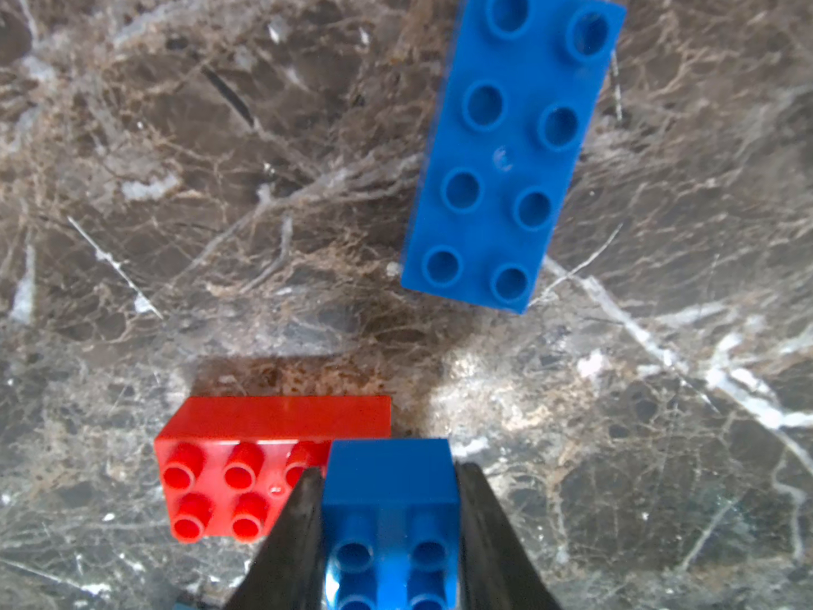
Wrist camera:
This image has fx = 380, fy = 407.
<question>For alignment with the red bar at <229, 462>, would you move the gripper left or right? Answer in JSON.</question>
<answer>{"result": "left"}</answer>
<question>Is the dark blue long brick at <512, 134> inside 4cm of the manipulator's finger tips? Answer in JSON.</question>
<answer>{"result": false}</answer>
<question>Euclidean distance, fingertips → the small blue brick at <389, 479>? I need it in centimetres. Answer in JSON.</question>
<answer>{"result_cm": 1.1}</answer>
